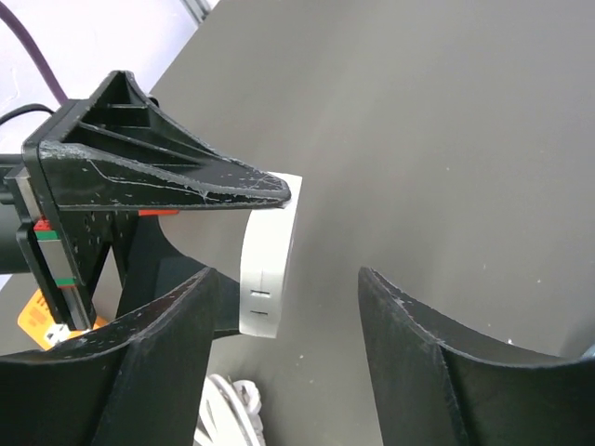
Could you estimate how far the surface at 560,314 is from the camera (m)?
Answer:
~0.249 m
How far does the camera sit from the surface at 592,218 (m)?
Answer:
~0.269 m
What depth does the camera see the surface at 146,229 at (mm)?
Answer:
~224 mm
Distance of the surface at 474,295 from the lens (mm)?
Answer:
~275 mm
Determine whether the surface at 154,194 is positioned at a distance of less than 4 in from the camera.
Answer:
no
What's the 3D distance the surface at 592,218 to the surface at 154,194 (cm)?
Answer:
~30.6 cm
